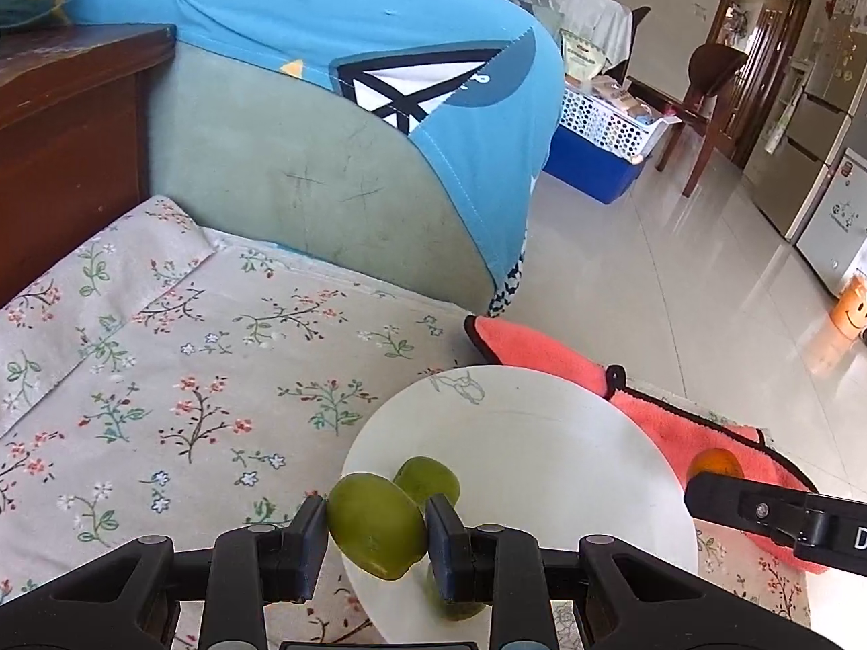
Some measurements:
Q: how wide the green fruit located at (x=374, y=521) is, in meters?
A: Maybe 0.033m.
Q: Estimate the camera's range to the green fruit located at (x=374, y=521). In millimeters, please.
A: Maybe 135mm.
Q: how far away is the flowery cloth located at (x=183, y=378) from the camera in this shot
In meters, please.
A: 0.286m, roughly.
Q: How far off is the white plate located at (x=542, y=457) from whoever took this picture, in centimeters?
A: It's about 28.3cm away.
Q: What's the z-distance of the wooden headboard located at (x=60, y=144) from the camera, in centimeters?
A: Roughly 25.5cm from the viewpoint.
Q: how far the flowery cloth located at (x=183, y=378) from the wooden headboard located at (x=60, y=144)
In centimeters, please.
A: The distance is about 18.4cm.
